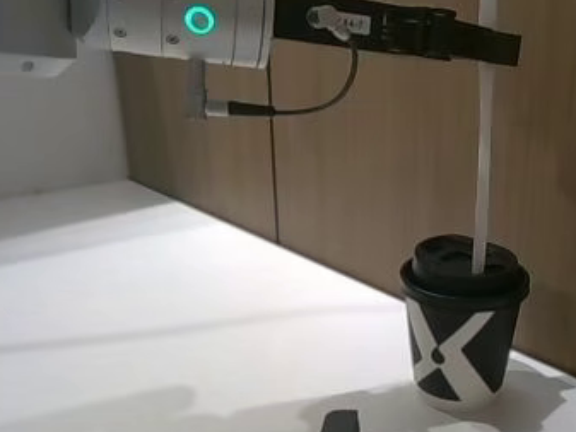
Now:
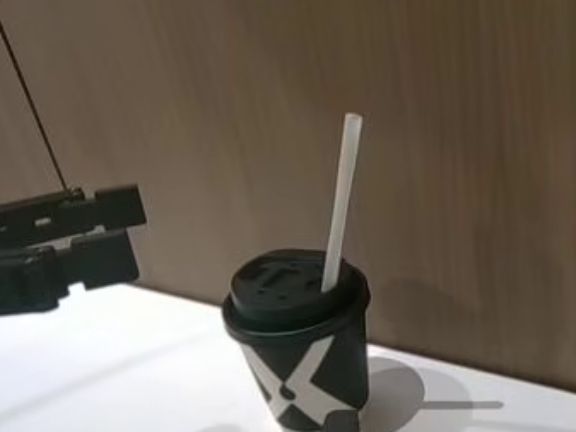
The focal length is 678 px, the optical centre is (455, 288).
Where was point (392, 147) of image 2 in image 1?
out of view
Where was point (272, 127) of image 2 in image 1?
[474, 135]
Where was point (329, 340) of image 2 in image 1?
[488, 315]
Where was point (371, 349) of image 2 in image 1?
[508, 352]
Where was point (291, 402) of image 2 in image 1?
[438, 366]
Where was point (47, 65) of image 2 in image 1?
[295, 57]
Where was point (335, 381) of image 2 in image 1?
[482, 357]
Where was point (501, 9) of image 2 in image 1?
out of view
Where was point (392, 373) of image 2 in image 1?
[524, 375]
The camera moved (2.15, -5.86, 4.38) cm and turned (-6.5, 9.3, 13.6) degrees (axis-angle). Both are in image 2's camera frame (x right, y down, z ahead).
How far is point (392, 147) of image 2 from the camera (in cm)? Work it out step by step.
Same point in image 1: out of view, so can't triangulate
Depth ≈ 43.2 cm
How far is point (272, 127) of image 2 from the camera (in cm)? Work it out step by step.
Same point in image 1: (474, 135)
Lens distortion: small
Corrected for the turn = (474, 135) rotated by (6.5, -9.3, -13.6) degrees = (315, 63)
Shift in y = 63 - 127 = -64 px
Pixels from centre = 63 - 288 = -225 px
Depth = (focal length * move down - pixels from centre * move ahead) / shift = (678 * (-5.86) - (-225) * 4.38) / (-64) = (-3973.08 - (-985.5)) / (-64) = -2987.58 / (-64) = 46.7 cm
